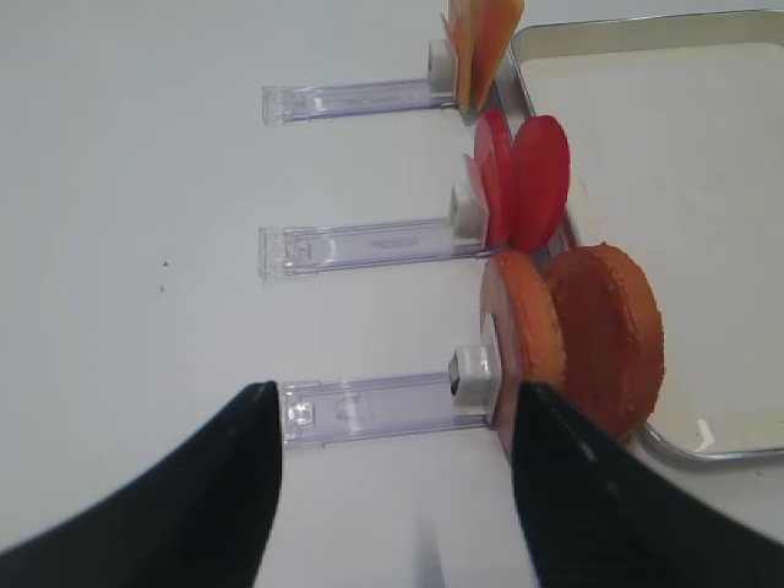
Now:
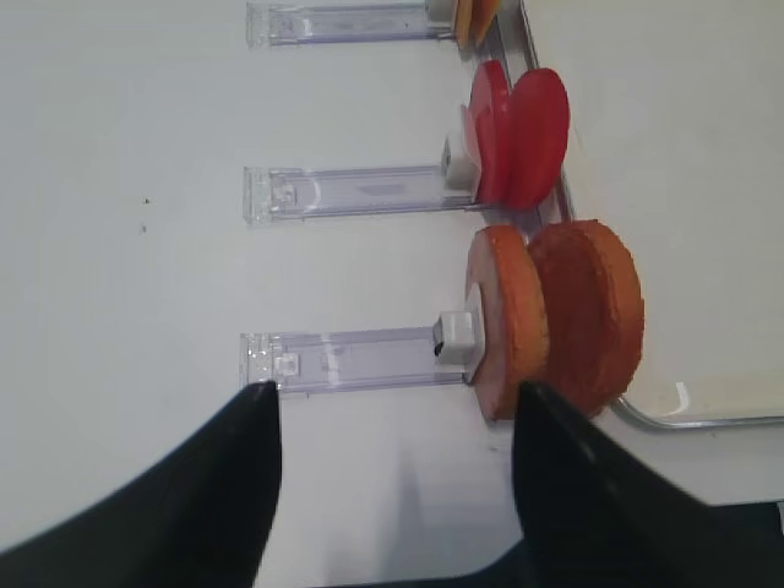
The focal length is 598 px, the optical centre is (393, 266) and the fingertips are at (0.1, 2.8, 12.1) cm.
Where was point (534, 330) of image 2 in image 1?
[549, 344]
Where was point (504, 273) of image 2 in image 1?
[513, 290]
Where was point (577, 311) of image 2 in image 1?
[594, 333]
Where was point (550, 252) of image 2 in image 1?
[561, 279]
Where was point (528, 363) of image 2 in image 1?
[545, 379]
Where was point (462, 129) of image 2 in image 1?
[467, 176]
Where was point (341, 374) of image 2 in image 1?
[357, 421]
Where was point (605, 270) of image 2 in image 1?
[617, 284]
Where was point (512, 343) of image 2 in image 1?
[527, 358]
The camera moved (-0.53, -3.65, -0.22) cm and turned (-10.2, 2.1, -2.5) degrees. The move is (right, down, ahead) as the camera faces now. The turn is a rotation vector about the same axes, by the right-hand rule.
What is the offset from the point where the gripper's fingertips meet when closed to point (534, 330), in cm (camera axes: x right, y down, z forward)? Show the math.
Match in image 1: (549, 344)
Lens distortion: small
With the camera's turn undone = (549, 344) rotated by (10.2, -2.1, 2.5) degrees = (523, 243)
Disparity in y = 243 - 330 = -87 px
Pixels from centre = 243 - 266 = -23 px
Depth = (focal length · move down - pixels from centre · move ahead) / disparity = (598 · (-3.65) - (-23) · (-0.22)) / (-87) = (-2182.7 - 5.06) / (-87) = -2187.76 / (-87) = 25.1 cm
Right of the camera = (x - centre x) · depth / focal length = (534 - 393) · 25.1 / 598 = 5.9 cm
Down from the camera = (y - centre y) · depth / focal length = (330 - 266) · 25.1 / 598 = 2.7 cm
Offset = (right, down, depth) - fingertips = (5.9, 2.7, 25.1) - (0.1, 2.8, 12.1) = (5.8, -0.1, 13.0) cm
Would closing now pinch that exact spot? no
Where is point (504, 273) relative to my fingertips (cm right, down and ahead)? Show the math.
Match in image 1: (513, 290)
Lens distortion: small
With the camera's turn undone = (513, 290) rotated by (10.2, -2.1, 2.5) degrees = (492, 188)
Disparity in y = 188 - 273 = -85 px
Pixels from centre = 188 - 266 = -78 px
Depth = (focal length · move down - pixels from centre · move ahead) / disparity = (598 · (-3.65) - (-78) · (-0.22)) / (-85) = (-2182.7 - 17.16) / (-85) = -2199.86 / (-85) = 25.9 cm
Right of the camera = (x - centre x) · depth / focal length = (504 - 393) · 25.9 / 598 = 4.8 cm
Down from the camera = (y - centre y) · depth / focal length = (273 - 266) · 25.9 / 598 = 0.3 cm
Offset = (right, down, depth) - fingertips = (4.8, 0.3, 25.9) - (0.1, 2.8, 12.1) = (4.7, -2.5, 13.8) cm
Would closing now pinch that exact spot? no
